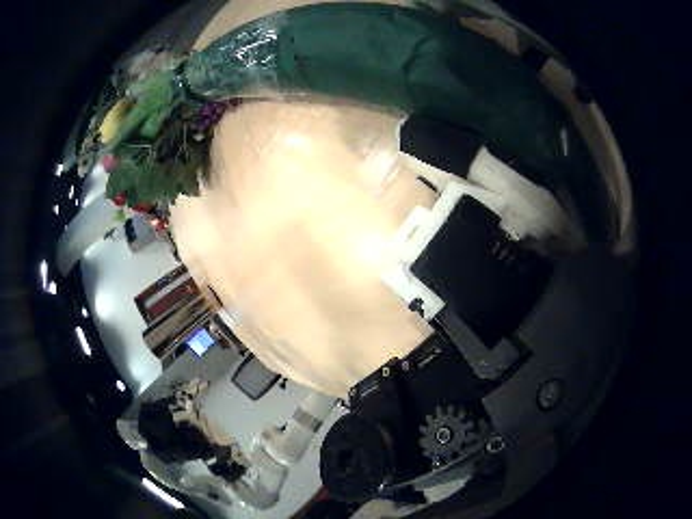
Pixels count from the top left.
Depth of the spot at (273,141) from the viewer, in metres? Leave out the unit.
0.100
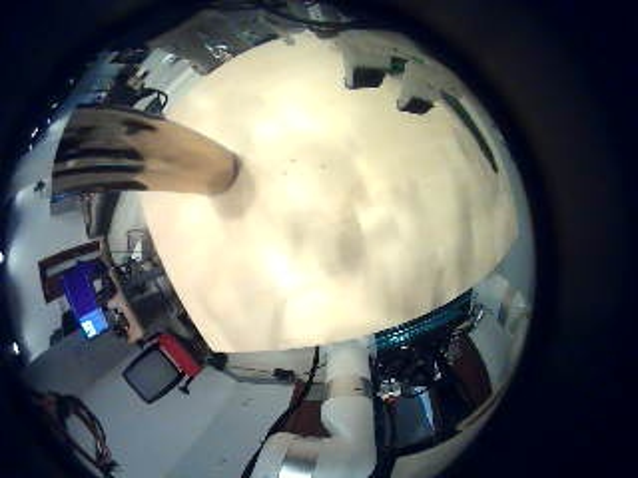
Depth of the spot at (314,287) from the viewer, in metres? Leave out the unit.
0.272
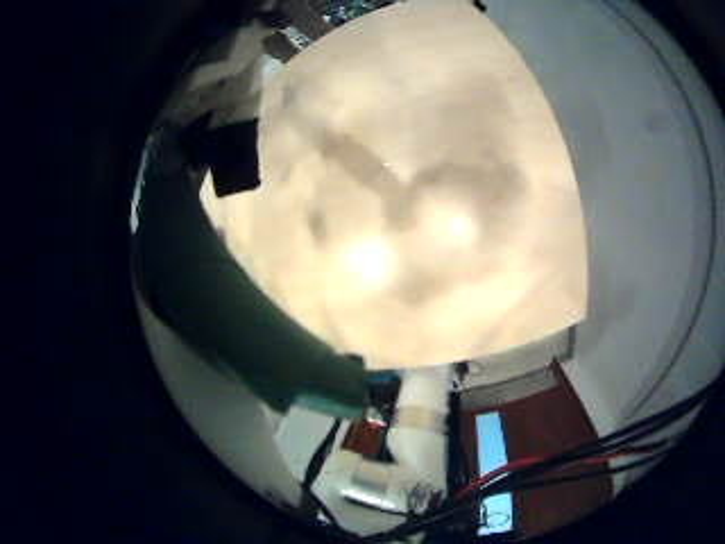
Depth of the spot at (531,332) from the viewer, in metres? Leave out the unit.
0.246
